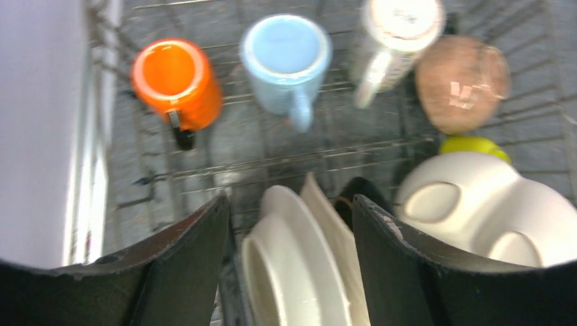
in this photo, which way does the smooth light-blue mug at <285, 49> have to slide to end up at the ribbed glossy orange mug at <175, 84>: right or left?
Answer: left
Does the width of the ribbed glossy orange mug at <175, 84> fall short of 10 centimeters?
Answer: yes
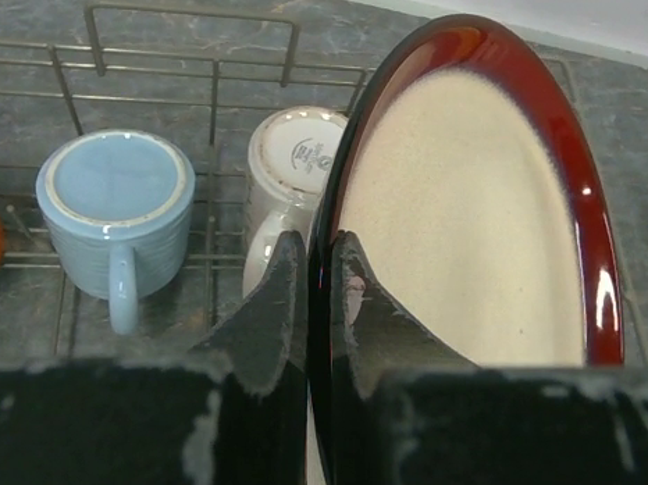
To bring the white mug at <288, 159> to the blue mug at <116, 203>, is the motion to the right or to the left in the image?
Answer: left
